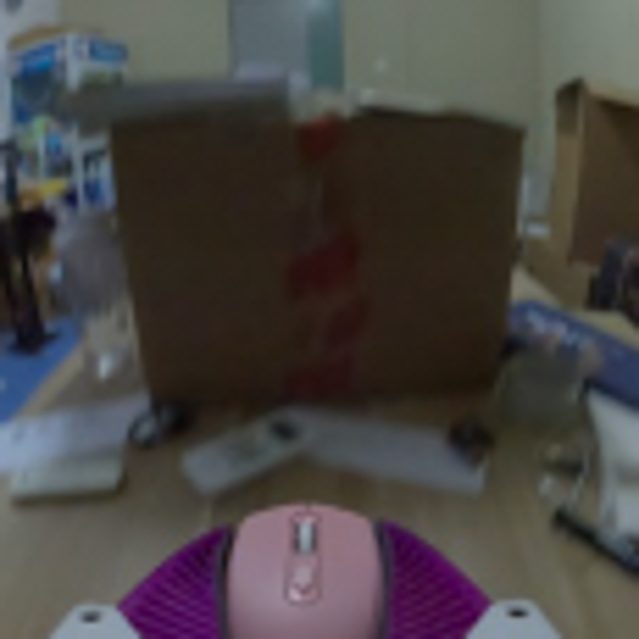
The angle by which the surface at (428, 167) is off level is 88°.
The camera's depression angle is 24°.
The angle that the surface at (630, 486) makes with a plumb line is 89°.
